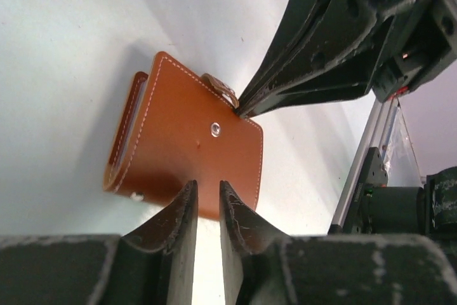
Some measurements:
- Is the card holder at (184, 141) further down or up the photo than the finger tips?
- In the photo, the card holder at (184, 141) appears further up.
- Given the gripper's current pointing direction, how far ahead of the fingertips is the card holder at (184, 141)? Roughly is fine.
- About 2 cm along the axis.
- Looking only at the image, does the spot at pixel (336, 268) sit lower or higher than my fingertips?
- The spot at pixel (336, 268) is lower in the image.
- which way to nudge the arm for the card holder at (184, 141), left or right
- Going by the photo, left.
